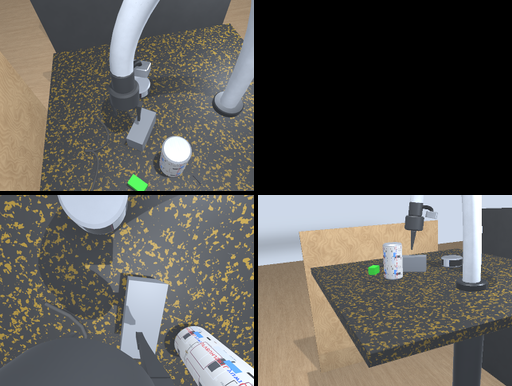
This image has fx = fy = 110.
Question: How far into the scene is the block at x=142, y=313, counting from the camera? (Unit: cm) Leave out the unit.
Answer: 14.4

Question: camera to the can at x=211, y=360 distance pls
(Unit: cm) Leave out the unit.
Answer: 14.0

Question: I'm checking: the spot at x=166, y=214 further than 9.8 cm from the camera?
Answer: yes

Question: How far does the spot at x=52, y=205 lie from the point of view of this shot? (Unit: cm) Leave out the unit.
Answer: 16.4

